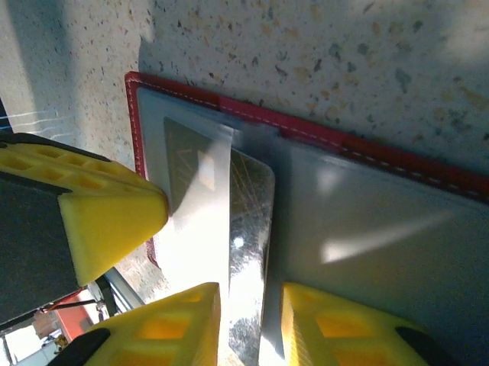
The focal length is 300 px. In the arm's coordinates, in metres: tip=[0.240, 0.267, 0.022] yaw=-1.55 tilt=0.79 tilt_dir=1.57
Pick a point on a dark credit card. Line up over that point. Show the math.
Dark credit card: at (250, 213)
Where the gripper would land: (263, 286)
Gap right in the picture ≈ -0.005 m
Gap up in the picture ≈ 0.025 m
Picture right, in the arm's axes = (cos(yaw), sin(yaw)) = (cos(-1.55), sin(-1.55)) = (0.021, -1.000)
Picture up, in the arm's axes = (-sin(yaw), cos(yaw)) = (1.000, 0.021)
Move = gap right · picture right + gap up · picture up = -0.005 · (0.021, -1.000) + 0.025 · (1.000, 0.021) = (0.025, 0.006) m
New position = tip + move = (0.240, 0.267) + (0.025, 0.006) = (0.265, 0.273) m
Length of the move = √(0.025² + 0.006²) = 0.026 m
Lined up to begin with (within 0.02 m)? 0.026 ≥ 0.02, so no
